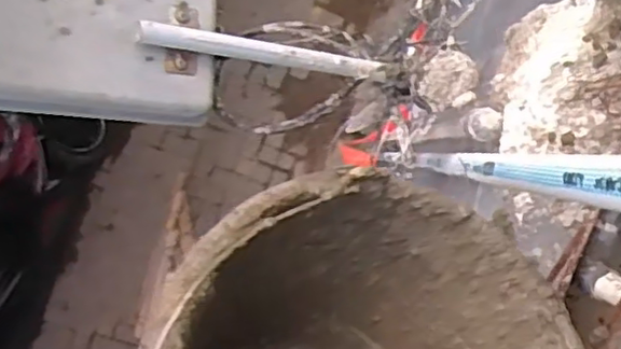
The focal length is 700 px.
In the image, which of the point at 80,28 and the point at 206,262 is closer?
the point at 206,262

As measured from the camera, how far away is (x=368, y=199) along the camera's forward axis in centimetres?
38.4

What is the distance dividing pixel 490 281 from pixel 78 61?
395 mm

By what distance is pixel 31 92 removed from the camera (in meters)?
0.60

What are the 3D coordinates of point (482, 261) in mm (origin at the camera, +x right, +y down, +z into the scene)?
(107, 54, 418)

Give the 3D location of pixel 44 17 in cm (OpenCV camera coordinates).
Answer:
(-21.2, -12.5, 60.1)

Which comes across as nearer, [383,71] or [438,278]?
[438,278]

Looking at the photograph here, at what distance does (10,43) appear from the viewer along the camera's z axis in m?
0.58

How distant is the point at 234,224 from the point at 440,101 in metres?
0.43

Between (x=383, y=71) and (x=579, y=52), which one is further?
(x=383, y=71)

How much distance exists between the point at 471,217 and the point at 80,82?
37.2cm

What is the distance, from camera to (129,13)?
2.069ft

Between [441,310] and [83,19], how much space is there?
38.9 centimetres

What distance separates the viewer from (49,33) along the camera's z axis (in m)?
0.60

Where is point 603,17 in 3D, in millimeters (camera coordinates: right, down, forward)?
(266, -142, 613)

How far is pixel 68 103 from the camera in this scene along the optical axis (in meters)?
0.63

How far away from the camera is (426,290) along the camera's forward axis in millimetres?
440

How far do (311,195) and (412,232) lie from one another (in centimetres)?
8.8

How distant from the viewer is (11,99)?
608 millimetres

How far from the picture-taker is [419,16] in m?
0.75

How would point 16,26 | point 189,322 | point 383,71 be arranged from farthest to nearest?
point 383,71, point 16,26, point 189,322

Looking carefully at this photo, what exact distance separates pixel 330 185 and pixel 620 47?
38.6 cm

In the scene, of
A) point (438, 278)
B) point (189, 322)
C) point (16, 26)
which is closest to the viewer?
point (189, 322)
